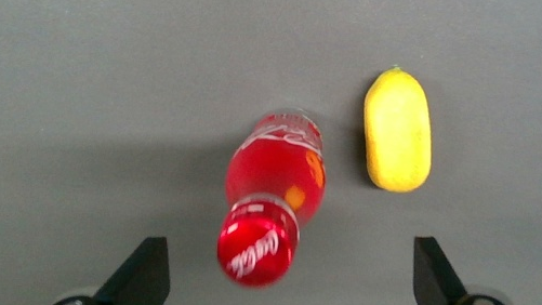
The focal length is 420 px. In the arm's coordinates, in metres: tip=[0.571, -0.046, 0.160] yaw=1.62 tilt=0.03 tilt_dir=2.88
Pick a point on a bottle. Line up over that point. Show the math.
Bottle: pixel (269, 197)
Spot straight below the gripper: (286, 245)
Error right in the image: about -0.006 m
Error up in the image: about 0.016 m
Image right, in the arm's axes = (cos(yaw), sin(yaw)) = (cos(1.62), sin(1.62)) = (-0.049, 0.999)
Image up, in the arm's axes = (-sin(yaw), cos(yaw)) = (-0.999, -0.049)
Move = error right * image right + error up * image up = -0.006 * (-0.049, 0.999) + 0.016 * (-0.999, -0.049) = (-0.016, -0.007) m
New position = tip + move = (0.571, -0.046) + (-0.016, -0.007) = (0.555, -0.053) m
Distance to move = sqrt((-0.016)^2 + (-0.007)^2) = 0.017 m
Lined up to begin with (within 0.02 m)? 0.017 < 0.02, so yes
